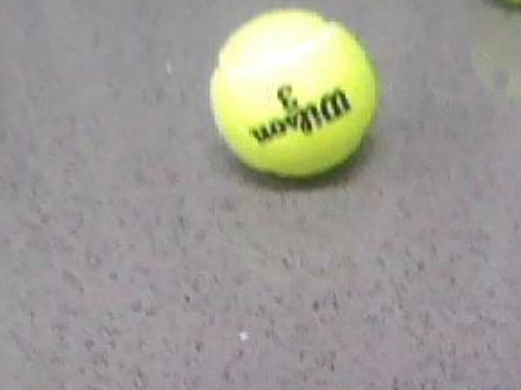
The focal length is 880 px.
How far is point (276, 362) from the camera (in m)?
0.297
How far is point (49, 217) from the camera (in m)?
0.362
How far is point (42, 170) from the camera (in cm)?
38.7
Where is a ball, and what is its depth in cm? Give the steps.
Position in the image: (294, 79)
Endpoints: (292, 9), (292, 176)
Apparent size = 176 - 9 = 167 px
Actual size: about 6.5 cm
Distance from the camera = focal length * actual size / apparent size = 880 * 6.5 / 167 = 34.3 cm
